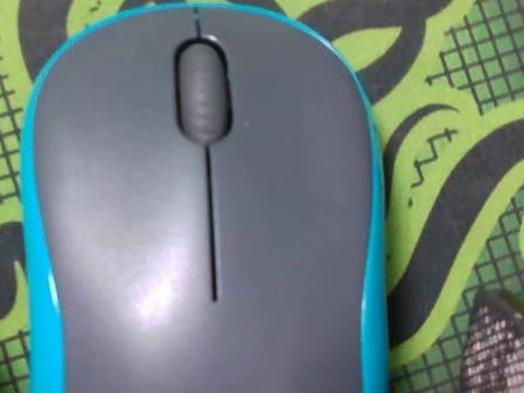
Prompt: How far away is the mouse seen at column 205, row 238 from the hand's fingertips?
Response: 3.0 cm away.

